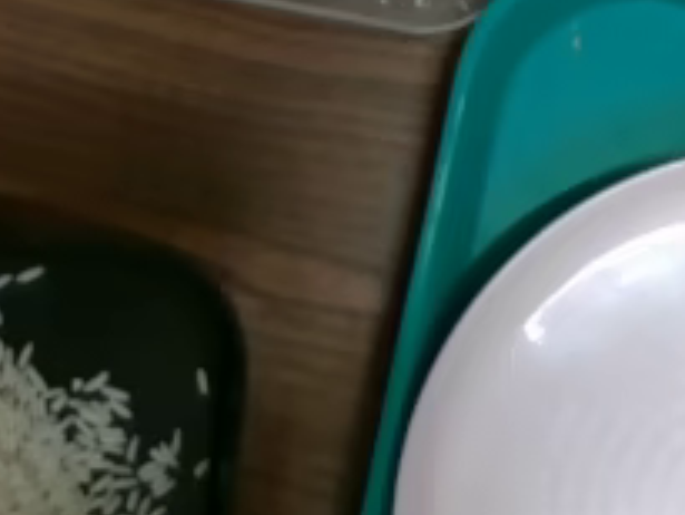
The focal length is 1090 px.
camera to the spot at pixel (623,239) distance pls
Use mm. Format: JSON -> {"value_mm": 262}
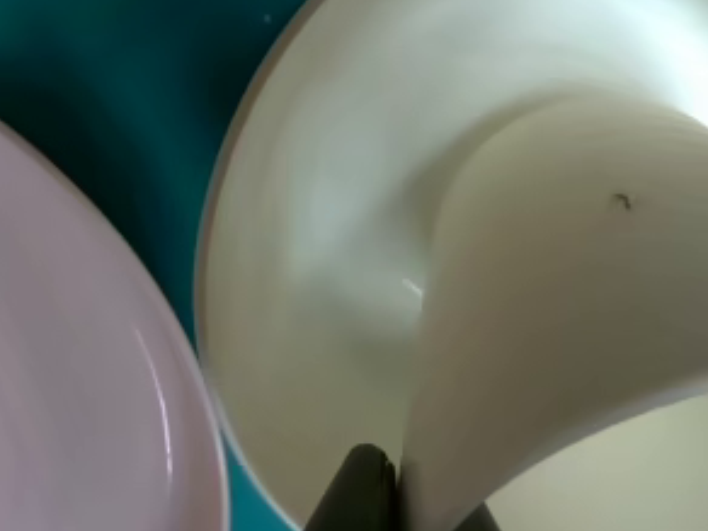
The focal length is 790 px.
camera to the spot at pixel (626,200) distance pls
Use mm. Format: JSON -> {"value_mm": 104}
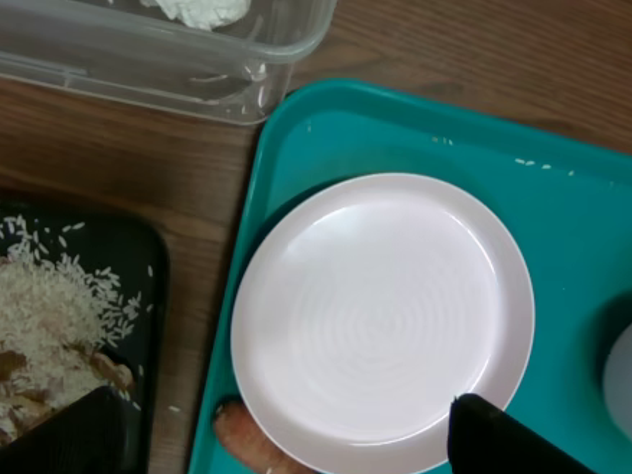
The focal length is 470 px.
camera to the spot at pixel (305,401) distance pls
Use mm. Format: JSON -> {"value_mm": 288}
